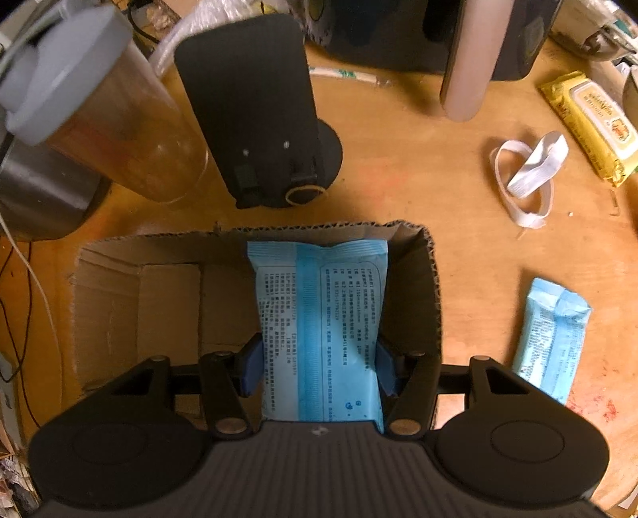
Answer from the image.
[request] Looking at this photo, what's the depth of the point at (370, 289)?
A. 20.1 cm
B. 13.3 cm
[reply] B
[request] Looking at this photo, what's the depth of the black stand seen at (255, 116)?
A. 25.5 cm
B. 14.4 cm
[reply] B
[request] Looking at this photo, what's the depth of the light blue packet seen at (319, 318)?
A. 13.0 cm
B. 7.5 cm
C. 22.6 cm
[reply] A
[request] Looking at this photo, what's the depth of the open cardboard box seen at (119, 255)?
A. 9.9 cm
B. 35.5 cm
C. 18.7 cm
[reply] C
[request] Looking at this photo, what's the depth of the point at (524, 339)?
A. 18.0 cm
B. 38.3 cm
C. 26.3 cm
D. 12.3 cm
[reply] A
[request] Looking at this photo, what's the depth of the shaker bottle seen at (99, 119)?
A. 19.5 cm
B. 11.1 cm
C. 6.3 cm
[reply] B
